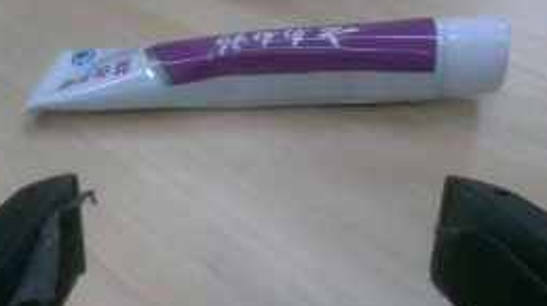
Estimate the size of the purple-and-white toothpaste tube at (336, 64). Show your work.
Real size ≈ 19.3 cm
Edge pixels: (39, 82), (507, 54)
Size in pixels = sqrt((507 - 39)^2 + (82 - 54)^2) = 469 px
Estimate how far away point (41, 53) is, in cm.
25.4
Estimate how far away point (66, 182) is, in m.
0.093
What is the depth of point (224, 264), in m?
0.159
